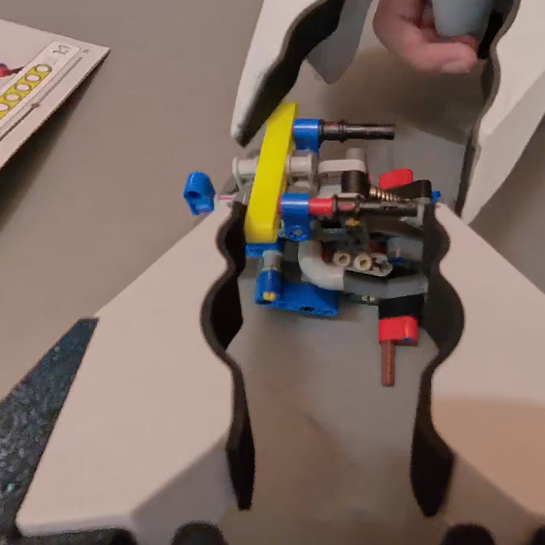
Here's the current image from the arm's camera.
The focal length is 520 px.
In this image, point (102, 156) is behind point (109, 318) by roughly 5.1 inches.
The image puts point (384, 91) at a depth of 10.5 inches.
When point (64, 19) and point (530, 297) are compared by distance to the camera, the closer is point (530, 297).
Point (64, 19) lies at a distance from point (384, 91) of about 6.4 inches.
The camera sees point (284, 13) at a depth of 6.0 inches.
